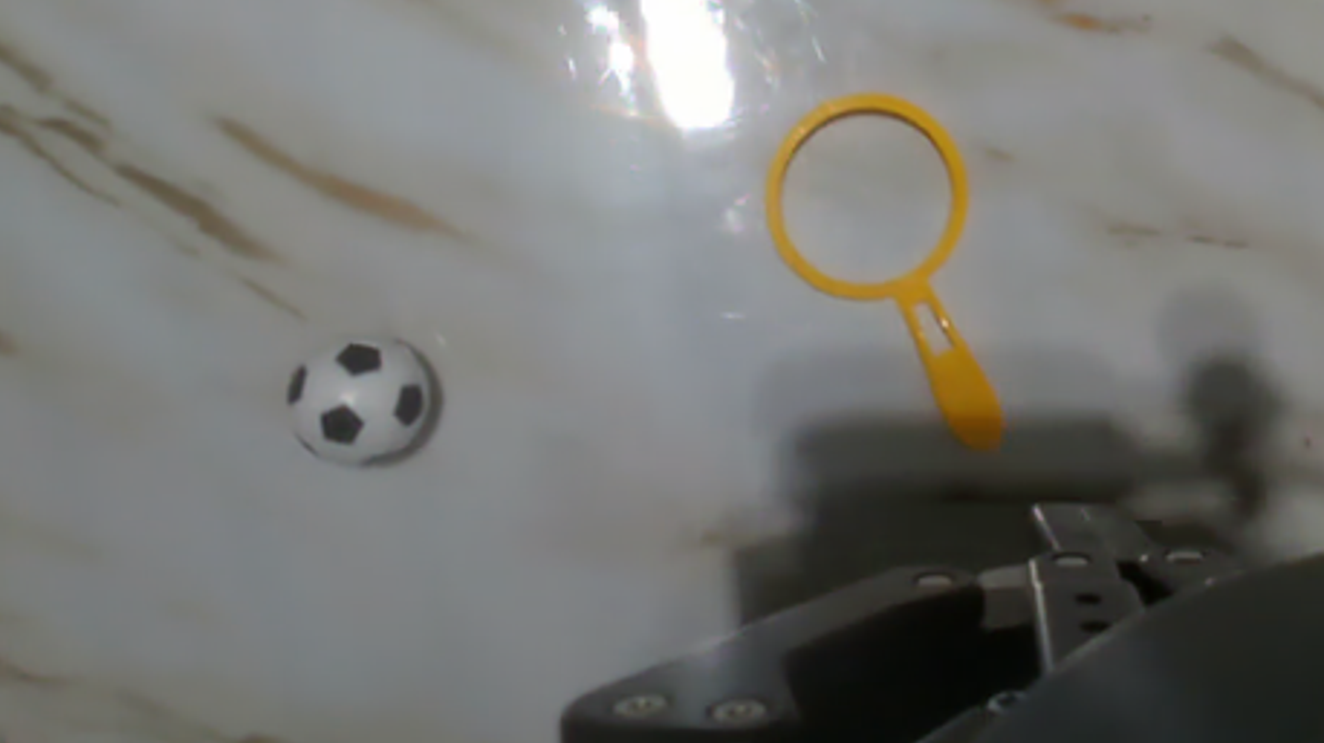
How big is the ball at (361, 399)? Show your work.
True span ≈ 3.3 cm
Edge pixels: (344, 342), (380, 461)
Apparent span = √((380 - 344)² + (461 - 342)²) = 124 px
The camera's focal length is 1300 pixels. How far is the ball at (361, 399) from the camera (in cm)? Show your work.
Depth = focal length × true span / apparent span = 1300 × 3.3 / 124 = 34.6 cm
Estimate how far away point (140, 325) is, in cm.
36.6
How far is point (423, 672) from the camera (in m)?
0.374
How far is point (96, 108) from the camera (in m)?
0.365
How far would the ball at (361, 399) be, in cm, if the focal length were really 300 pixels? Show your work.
Depth = focal length × true span / apparent span = 300 × 3.3 / 124 = 8.0 cm
